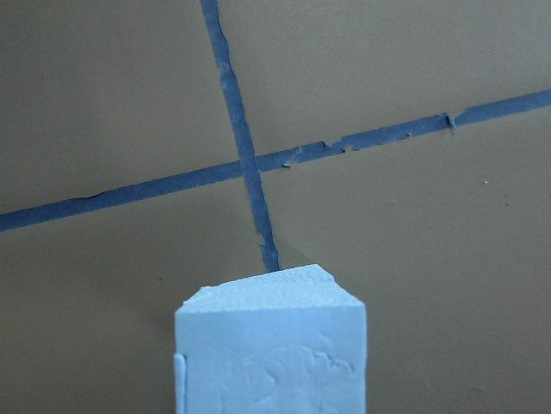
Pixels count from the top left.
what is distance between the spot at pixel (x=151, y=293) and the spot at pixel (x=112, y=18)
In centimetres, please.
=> 16.5 cm
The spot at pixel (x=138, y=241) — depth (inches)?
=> 9.3 in
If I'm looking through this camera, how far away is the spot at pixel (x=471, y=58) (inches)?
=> 9.7 in
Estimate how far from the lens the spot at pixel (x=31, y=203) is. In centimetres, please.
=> 23.5 cm
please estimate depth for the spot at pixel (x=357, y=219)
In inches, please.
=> 9.5 in
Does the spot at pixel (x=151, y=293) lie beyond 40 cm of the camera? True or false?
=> false
